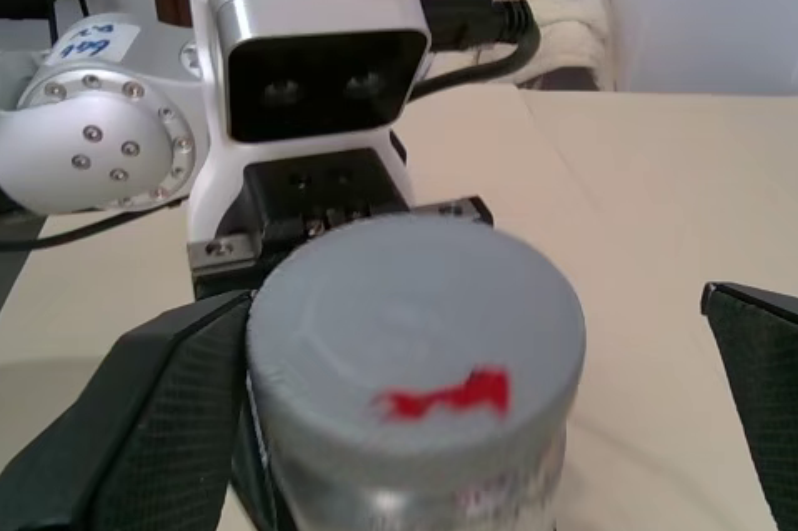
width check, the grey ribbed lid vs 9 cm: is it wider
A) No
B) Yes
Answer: A)
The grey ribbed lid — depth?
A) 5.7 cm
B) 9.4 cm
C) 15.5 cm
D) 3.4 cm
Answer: B)
